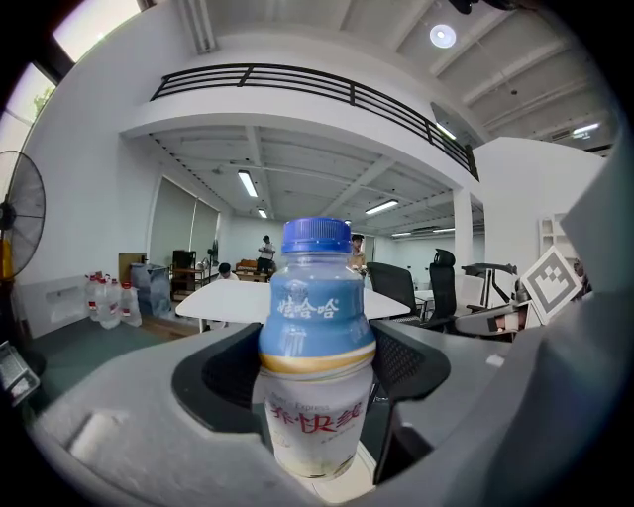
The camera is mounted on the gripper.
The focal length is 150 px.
1. I need to know if the point at [445, 274] is closer than 60 centimeters to the camera. Answer in JSON.
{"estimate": false}
2. Say the depth of the point at [437, 204]. In cm, please. Answer in JSON.
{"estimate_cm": 298}
3. How much farther from the viewer is the point at [355, 148] than the point at [229, 311], in cm? Answer in JSON.
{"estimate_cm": 147}
4. How far is the point at [303, 166] from where the picture was taken, in cm? Answer in JSON.
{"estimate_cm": 269}
5. Give me the range from the camera to the point at [312, 248]. In cm, please. Answer in JSON.
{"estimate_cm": 7}
